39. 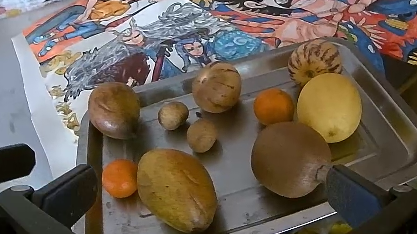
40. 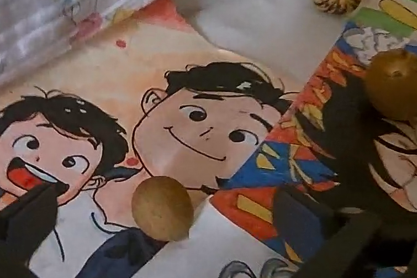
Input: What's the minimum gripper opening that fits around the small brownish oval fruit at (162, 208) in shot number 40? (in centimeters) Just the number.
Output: 2.7
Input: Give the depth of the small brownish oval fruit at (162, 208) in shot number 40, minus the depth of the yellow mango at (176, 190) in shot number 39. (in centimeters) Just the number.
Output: -6.8
